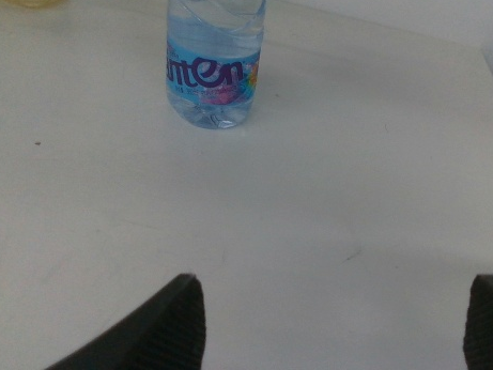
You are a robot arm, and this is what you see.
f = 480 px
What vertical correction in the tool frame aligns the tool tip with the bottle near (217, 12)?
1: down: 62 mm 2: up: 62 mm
2
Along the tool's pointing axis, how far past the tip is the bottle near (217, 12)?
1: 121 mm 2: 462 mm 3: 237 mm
3
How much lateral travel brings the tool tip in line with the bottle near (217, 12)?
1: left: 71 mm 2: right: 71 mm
1
